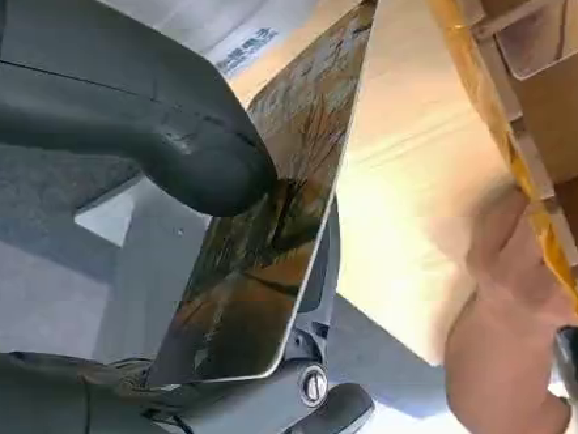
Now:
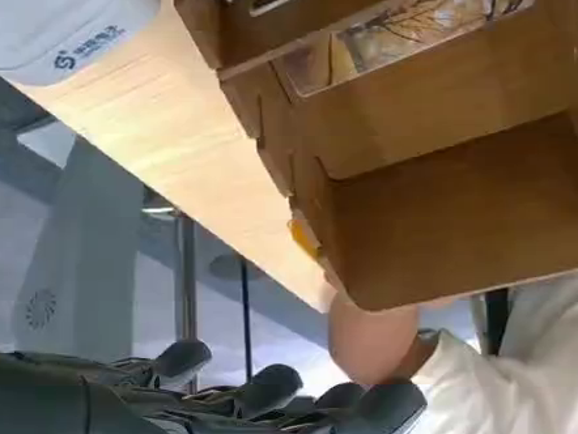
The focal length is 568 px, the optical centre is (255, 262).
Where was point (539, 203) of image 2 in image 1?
out of view
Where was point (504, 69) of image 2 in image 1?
out of view
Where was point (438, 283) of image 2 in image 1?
out of view
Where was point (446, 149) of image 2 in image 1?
out of view
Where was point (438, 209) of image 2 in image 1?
out of view
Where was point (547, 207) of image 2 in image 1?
out of view
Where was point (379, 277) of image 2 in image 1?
out of view
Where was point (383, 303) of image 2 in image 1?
out of view
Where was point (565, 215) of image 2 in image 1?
out of view
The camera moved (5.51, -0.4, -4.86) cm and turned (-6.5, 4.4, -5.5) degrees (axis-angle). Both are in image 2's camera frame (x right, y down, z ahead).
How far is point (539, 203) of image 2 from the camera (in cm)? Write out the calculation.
Same point in image 1: out of view, so can't triangulate
Depth ≈ 20.7 cm
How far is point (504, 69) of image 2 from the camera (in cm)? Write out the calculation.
Same point in image 1: out of view, so can't triangulate
Depth ≈ 20.4 cm
